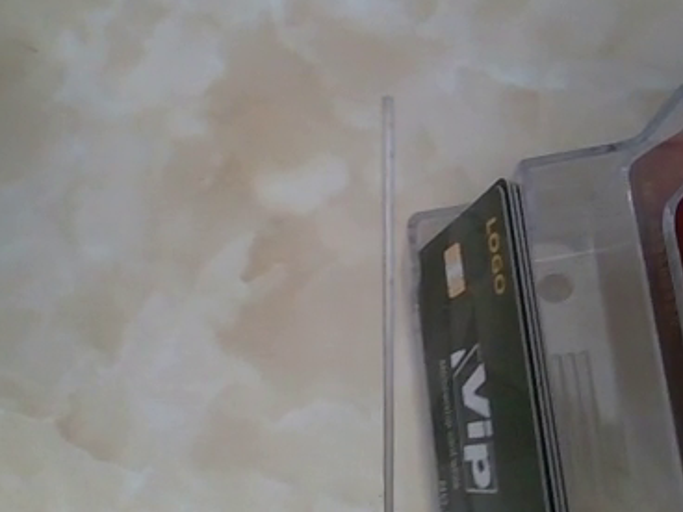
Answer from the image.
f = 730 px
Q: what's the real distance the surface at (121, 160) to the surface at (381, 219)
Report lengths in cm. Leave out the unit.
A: 7.9
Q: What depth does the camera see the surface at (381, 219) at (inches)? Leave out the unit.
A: 7.7
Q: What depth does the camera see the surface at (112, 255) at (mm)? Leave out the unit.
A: 210
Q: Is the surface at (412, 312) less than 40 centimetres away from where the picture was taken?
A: Yes.
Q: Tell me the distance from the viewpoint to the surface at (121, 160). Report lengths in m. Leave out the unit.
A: 0.217
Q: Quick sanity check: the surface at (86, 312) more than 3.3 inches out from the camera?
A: Yes.
